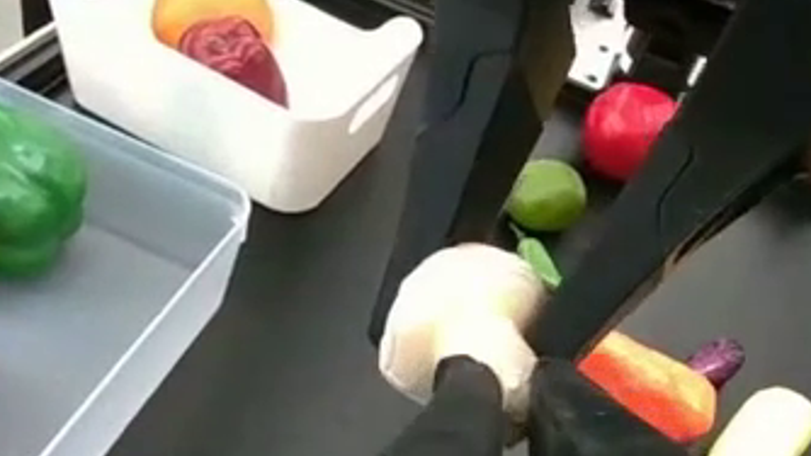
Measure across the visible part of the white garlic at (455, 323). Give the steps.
Physical span: about 2.1 cm
Edges: (390, 312), (524, 336)
Apparent span = sqrt((524 - 390)^2 + (336 - 312)^2) = 136 px
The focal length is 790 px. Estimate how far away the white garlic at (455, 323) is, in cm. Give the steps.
Depth = focal length * physical span / apparent span = 790 * 2.1 / 136 = 12.2 cm
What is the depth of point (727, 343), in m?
0.466
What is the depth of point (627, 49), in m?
0.633
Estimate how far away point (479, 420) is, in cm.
8.4
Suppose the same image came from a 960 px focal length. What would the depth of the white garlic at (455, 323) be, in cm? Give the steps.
Depth = focal length * physical span / apparent span = 960 * 2.1 / 136 = 14.8 cm
